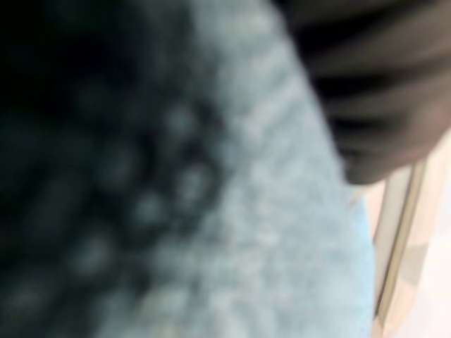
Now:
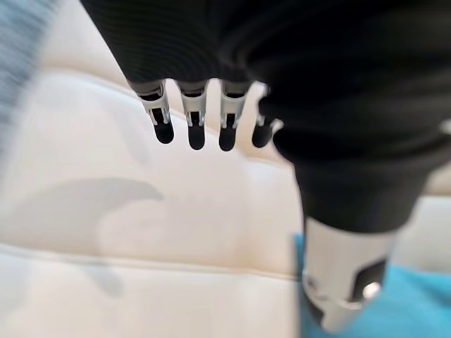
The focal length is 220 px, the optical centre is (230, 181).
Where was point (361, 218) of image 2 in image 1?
on the gripper
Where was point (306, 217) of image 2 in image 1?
on the gripper
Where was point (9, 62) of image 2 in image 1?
out of view
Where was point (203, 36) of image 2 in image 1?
moved
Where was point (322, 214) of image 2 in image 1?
on the gripper
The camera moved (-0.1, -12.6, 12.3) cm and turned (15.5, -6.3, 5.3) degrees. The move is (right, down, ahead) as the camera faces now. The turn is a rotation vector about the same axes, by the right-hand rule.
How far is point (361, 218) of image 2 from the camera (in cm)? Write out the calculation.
Same point in image 1: it moves with the camera, so can't triangulate
Depth by eye ≈ 6.4 cm
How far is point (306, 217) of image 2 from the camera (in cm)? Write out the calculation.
Same point in image 1: it moves with the camera, so can't triangulate
Depth by eye ≈ 8.1 cm
